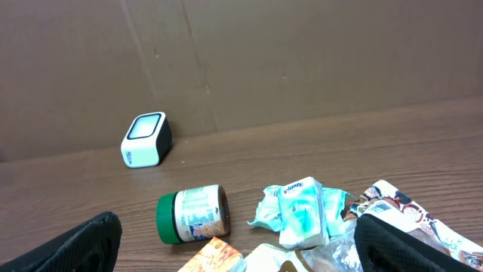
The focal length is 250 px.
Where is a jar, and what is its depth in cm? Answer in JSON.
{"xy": [192, 210], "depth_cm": 30.1}
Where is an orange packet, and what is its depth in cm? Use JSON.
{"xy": [219, 258], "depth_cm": 27.1}
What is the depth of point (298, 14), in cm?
51.5
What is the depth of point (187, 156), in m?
0.568
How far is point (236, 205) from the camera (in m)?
0.383
